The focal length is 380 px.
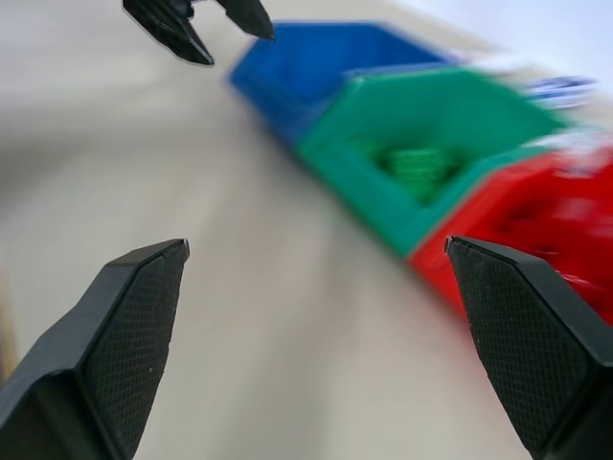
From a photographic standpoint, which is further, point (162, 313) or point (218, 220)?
point (218, 220)

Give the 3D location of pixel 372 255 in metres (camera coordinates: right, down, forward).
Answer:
(0.046, 0.017, 0.245)

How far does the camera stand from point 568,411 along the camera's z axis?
0.195 feet

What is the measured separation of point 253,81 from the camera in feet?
1.040

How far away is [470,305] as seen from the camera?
91mm

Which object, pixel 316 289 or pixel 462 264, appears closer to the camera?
pixel 462 264

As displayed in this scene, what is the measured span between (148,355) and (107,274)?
0.70 inches

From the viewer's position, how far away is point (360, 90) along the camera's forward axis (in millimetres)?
262

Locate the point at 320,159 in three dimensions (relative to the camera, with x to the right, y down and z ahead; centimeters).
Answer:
(1.3, -5.0, 26.9)

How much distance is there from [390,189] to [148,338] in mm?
190

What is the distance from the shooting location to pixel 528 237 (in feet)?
0.703

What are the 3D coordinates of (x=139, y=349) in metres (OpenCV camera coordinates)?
(-0.030, 0.022, 0.070)

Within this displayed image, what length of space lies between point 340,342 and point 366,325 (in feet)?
0.061

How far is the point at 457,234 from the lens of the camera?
0.676ft

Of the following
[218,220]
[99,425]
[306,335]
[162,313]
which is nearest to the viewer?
[99,425]

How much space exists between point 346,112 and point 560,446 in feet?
0.776

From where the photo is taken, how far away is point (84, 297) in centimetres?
6.6

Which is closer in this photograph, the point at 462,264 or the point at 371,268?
the point at 462,264

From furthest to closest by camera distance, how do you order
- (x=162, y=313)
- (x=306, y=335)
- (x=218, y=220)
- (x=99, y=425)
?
(x=218, y=220), (x=306, y=335), (x=162, y=313), (x=99, y=425)

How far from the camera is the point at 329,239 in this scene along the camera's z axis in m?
0.253

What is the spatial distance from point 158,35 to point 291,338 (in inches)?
8.26

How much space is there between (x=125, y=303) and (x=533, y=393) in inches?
2.90

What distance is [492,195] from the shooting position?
0.657ft
